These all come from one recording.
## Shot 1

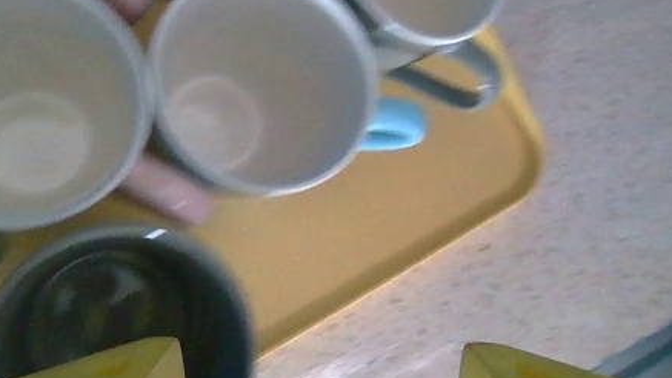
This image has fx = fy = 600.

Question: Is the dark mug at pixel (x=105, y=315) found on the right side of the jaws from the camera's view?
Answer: no

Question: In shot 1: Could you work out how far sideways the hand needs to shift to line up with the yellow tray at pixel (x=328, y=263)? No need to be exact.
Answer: right: 4 mm

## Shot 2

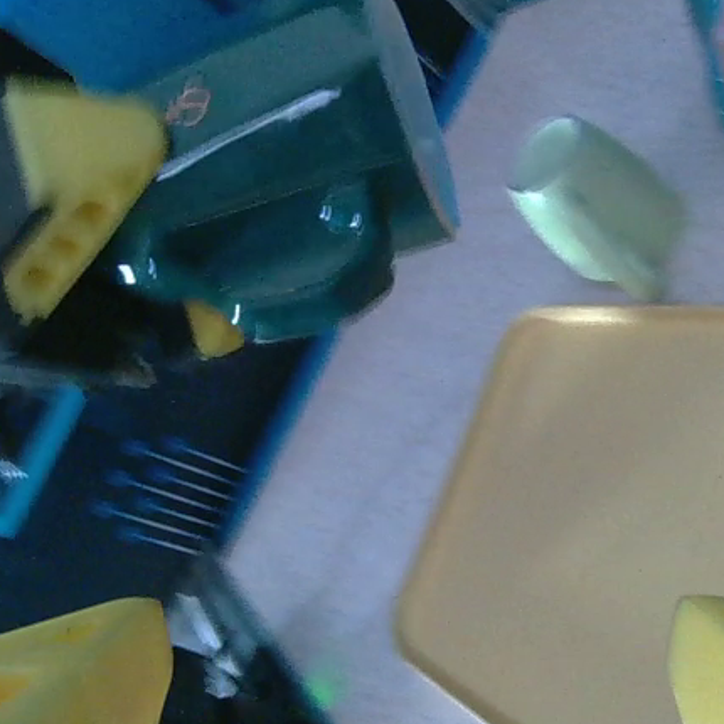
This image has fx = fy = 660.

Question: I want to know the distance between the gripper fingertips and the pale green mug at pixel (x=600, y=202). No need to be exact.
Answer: about 355 mm

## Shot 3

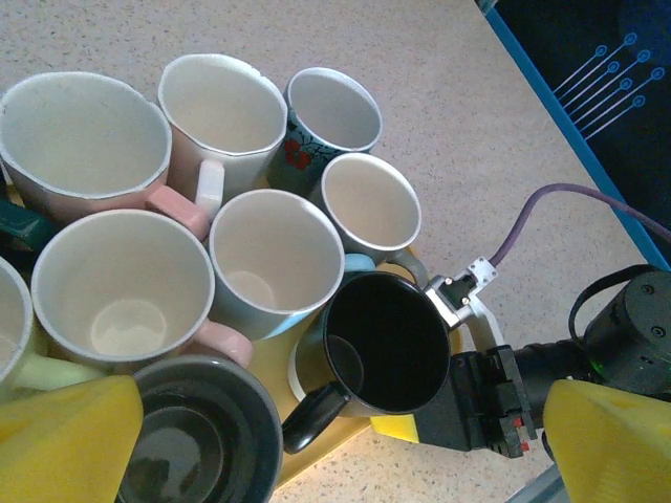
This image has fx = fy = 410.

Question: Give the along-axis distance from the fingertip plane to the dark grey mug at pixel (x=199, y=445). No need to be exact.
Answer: about 107 mm

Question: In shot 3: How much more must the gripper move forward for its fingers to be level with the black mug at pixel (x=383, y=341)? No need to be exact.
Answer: about 180 mm

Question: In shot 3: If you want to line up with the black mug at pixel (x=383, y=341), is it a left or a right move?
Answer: right

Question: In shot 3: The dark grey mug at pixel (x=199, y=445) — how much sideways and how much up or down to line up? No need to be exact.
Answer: left: 91 mm, down: 159 mm

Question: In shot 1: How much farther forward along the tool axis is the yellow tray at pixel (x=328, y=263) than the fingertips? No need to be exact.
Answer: about 188 mm

